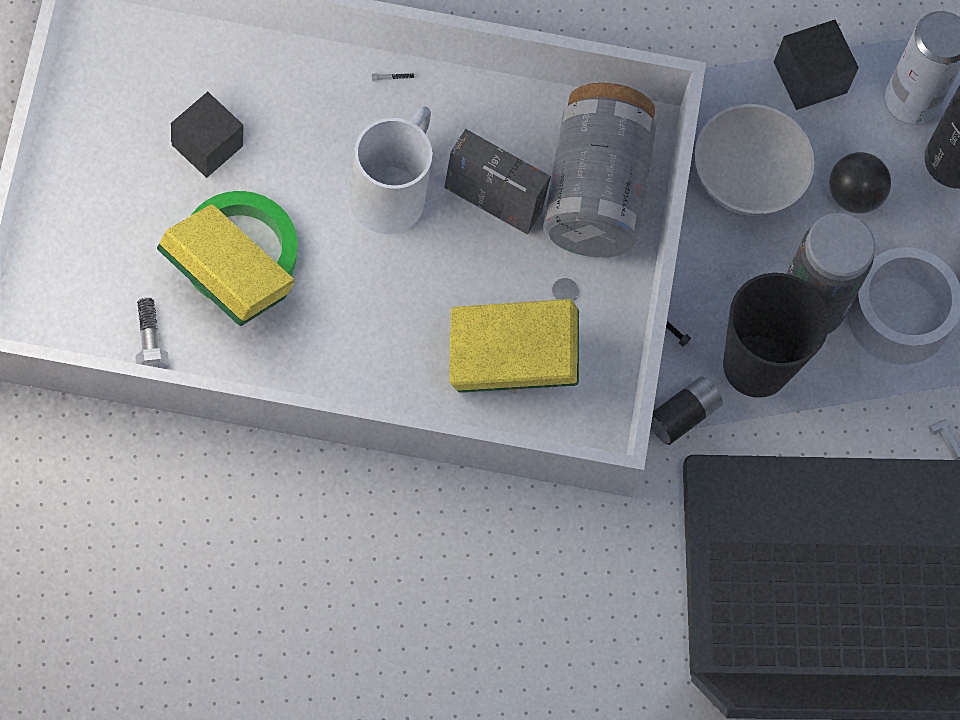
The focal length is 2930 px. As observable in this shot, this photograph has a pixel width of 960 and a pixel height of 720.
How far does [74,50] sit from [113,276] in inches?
9.02

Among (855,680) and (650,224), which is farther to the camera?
(650,224)

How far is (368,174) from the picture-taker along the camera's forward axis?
8.774ft

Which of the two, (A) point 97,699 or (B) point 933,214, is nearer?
(A) point 97,699

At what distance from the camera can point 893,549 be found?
258.1 cm

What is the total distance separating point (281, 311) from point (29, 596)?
34.2 cm

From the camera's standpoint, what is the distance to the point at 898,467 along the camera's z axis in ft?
8.563

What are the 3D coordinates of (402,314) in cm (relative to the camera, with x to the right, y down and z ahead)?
(-7.0, -4.1, 263.2)

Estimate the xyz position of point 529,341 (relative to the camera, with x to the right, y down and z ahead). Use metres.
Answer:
(0.044, -0.016, 2.576)

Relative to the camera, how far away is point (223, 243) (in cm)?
257.6

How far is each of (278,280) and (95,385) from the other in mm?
184

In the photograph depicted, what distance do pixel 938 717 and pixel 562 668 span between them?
345 mm

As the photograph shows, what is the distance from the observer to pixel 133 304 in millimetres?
2613

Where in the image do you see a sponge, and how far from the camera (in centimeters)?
(514, 346), 257.8 centimeters

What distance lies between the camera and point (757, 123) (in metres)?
2.713

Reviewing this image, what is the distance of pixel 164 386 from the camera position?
252.4 centimetres

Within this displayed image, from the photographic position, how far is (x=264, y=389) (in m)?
2.518
